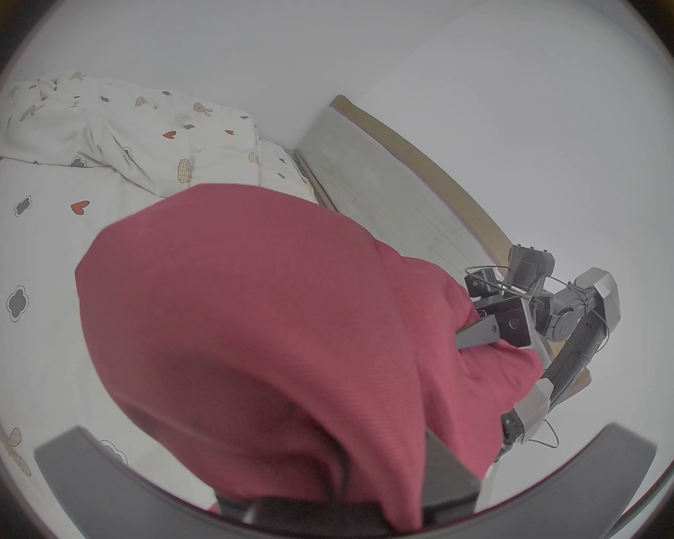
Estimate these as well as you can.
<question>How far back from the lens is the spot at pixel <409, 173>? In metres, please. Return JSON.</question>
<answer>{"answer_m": 0.561}</answer>
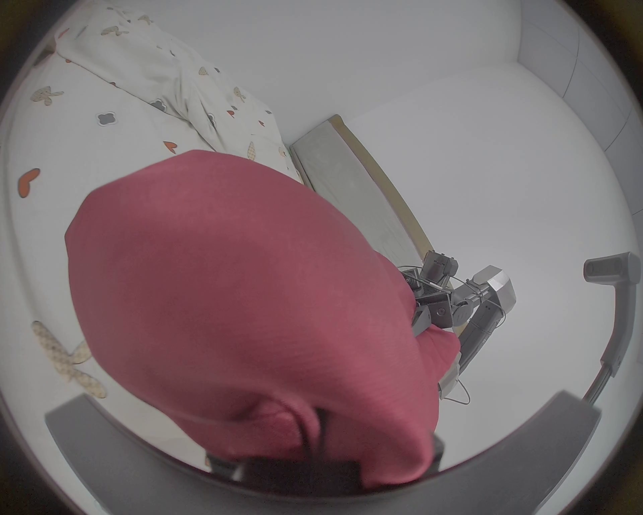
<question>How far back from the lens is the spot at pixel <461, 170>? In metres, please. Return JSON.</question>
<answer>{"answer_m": 0.744}</answer>
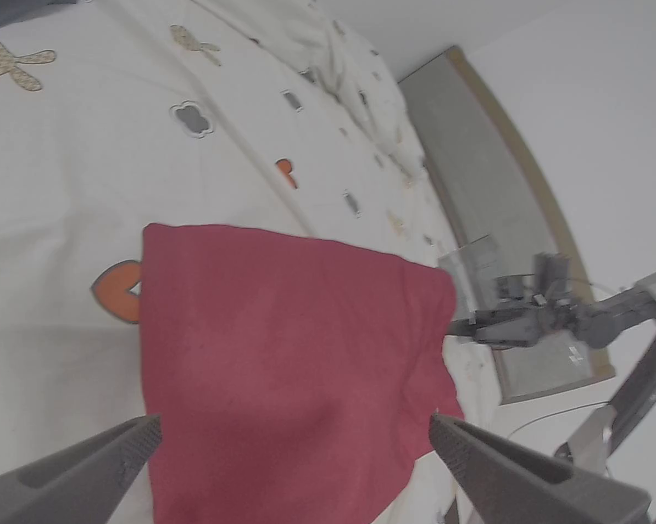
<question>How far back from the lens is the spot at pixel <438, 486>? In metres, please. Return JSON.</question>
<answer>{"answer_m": 0.332}</answer>
